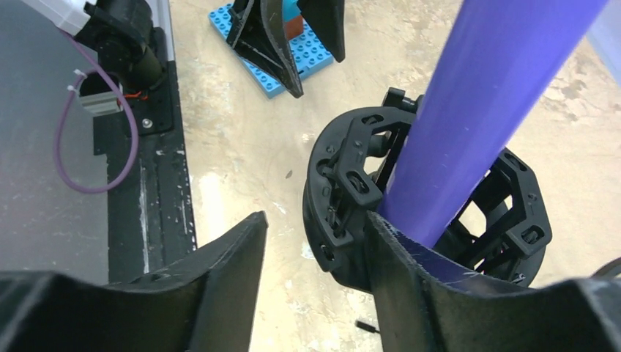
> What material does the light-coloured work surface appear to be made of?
The surface appears to be made of wood.
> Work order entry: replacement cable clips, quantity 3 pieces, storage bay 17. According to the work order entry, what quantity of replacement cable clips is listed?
The listed quantity is 3 pieces.
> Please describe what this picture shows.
The picture shows a light-coloured work surface with a purple cylindrical object standing in a black openwork holder, black gripper fingers in the foreground, and another robotic gripper near a blue studded plate in the background.
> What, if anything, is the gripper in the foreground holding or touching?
Apparently the black openwork holder.
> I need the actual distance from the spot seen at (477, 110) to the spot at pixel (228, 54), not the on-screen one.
around 50.7 centimeters
